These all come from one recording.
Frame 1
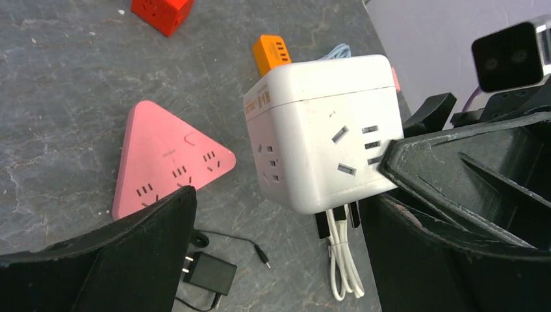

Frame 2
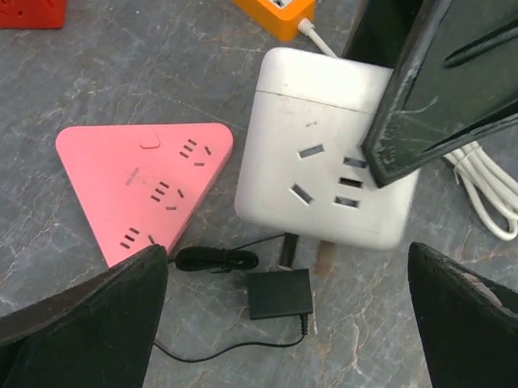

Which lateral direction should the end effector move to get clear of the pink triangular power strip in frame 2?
Right

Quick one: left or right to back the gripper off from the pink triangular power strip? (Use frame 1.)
Right

